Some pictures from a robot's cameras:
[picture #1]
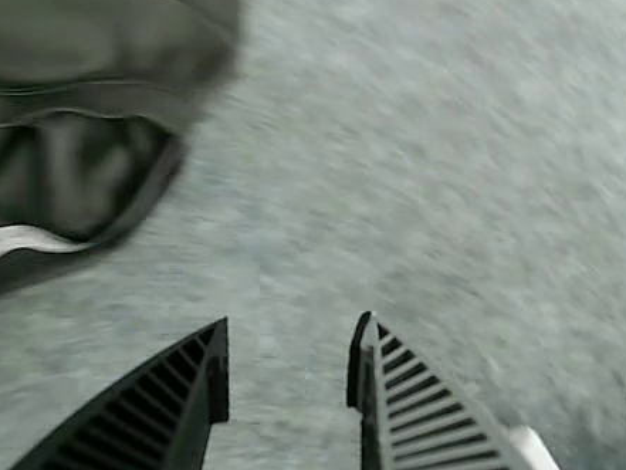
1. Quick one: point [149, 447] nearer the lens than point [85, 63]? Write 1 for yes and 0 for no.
1
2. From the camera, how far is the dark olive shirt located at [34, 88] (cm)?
Around 25.0 centimetres.
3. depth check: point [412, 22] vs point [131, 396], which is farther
Point [412, 22].
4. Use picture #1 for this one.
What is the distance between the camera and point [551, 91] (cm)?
Around 35.4 centimetres.
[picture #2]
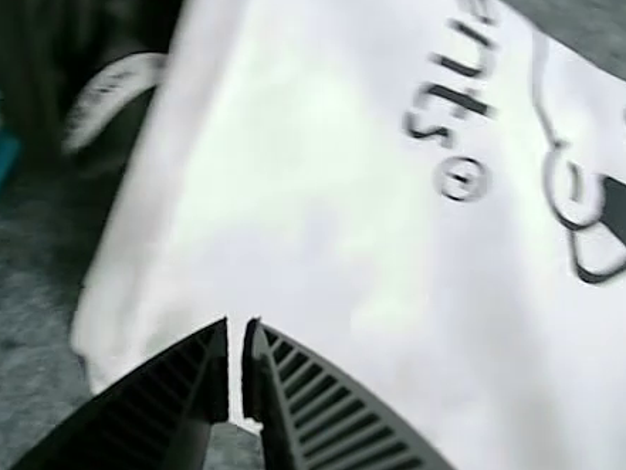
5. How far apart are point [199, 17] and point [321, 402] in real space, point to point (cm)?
Around 11.0 centimetres.
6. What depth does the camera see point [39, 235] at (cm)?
Around 18.9 centimetres.
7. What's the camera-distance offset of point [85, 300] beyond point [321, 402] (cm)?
Around 7.7 centimetres.
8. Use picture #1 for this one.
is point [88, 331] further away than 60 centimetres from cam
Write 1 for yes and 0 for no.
0
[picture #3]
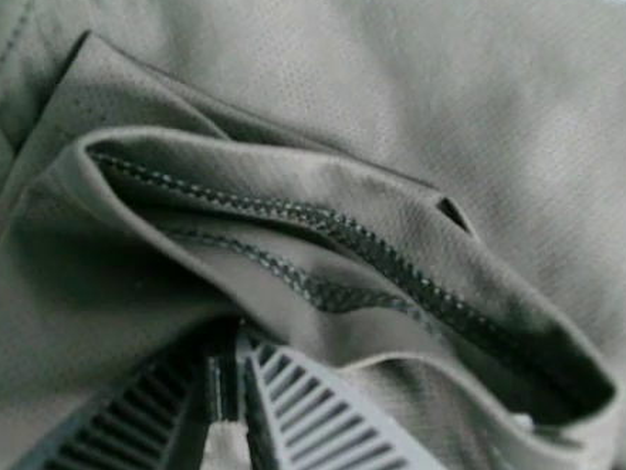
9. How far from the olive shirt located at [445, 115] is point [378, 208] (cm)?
Around 2.9 centimetres.
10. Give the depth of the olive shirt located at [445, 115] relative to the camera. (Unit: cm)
Around 15.0 centimetres.
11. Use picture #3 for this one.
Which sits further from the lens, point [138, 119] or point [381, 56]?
Point [381, 56].
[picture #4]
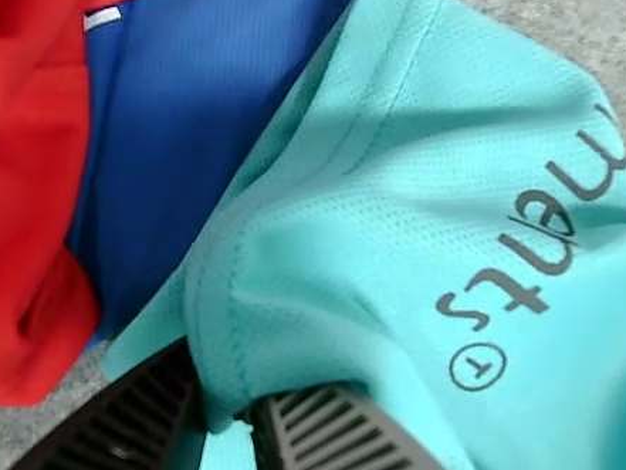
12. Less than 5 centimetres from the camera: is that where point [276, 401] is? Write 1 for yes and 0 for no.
0
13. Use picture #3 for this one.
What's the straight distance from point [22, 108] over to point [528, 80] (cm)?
Around 11.1 centimetres.
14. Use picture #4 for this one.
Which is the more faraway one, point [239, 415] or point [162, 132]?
Point [162, 132].
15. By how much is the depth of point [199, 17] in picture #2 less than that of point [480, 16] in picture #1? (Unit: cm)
19.6 centimetres.
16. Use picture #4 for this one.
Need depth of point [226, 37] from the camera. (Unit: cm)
Around 16.1 centimetres.
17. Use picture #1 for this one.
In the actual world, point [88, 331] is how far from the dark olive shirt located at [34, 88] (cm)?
Around 9.9 centimetres.
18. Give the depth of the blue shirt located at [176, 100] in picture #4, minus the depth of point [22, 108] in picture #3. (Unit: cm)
3.6 centimetres.
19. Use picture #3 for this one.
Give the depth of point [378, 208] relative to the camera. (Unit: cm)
Around 13.9 centimetres.
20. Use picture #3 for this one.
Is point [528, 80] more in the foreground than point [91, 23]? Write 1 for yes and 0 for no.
0
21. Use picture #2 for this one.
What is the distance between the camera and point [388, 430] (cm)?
Around 9.5 centimetres.
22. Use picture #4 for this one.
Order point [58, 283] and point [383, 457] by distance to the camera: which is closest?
Point [383, 457].
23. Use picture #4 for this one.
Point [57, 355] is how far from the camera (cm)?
Around 13.5 centimetres.
